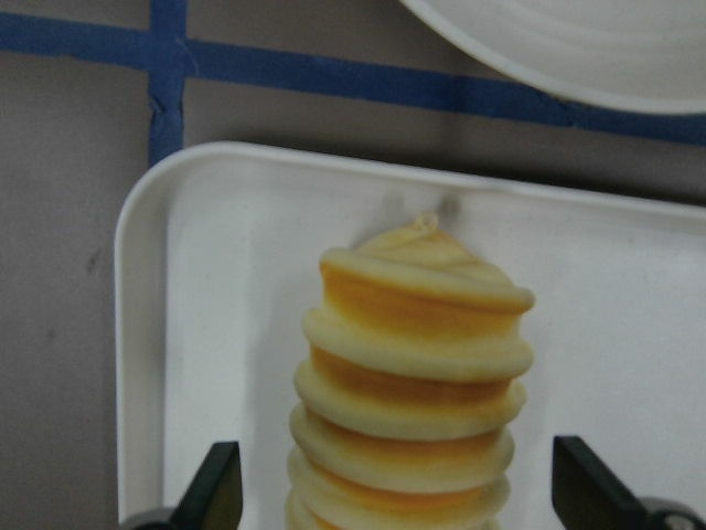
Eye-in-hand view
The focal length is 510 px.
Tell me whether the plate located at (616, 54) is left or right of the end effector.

Right, that's it.

